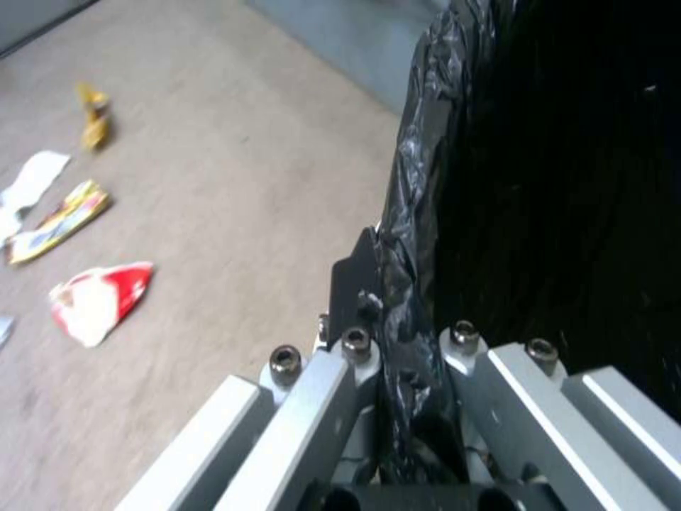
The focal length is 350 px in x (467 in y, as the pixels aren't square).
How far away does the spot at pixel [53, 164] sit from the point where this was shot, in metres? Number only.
0.836
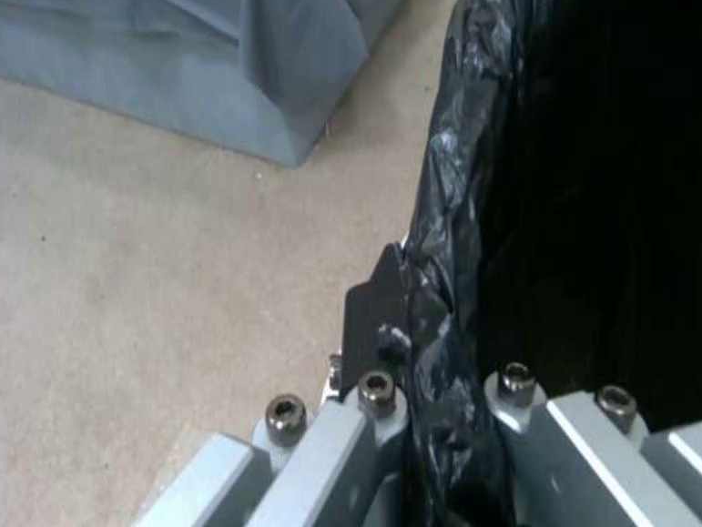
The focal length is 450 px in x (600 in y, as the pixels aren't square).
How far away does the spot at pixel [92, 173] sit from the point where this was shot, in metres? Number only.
0.809
